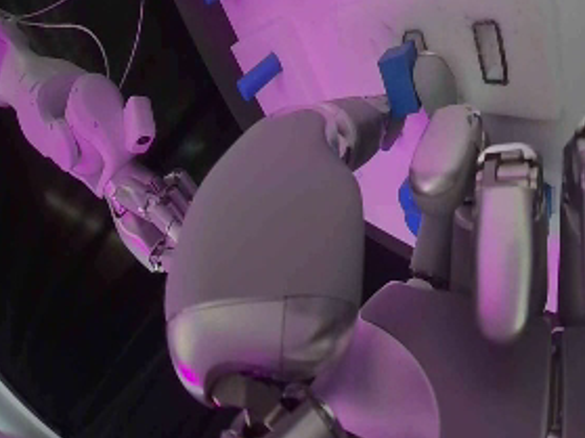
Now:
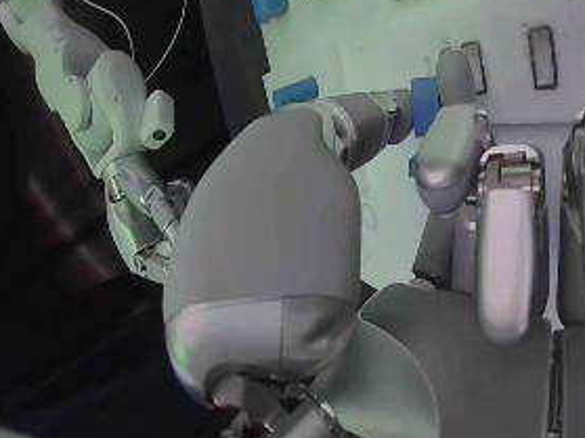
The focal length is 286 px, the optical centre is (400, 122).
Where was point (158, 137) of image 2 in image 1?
[143, 142]
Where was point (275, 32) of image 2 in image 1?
[233, 3]
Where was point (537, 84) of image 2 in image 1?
[490, 77]
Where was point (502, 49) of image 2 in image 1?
[448, 38]
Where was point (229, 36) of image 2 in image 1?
[194, 3]
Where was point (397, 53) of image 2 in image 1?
[345, 31]
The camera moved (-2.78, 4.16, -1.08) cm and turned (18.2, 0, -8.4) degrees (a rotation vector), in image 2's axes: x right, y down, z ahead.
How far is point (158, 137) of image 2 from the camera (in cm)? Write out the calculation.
Same point in image 1: (143, 142)
Lens distortion: too large to triangulate
Depth ≈ 24.7 cm
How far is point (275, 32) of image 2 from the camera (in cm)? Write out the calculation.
Same point in image 1: (233, 3)
Lens distortion: too large to triangulate
Depth ≈ 29.7 cm
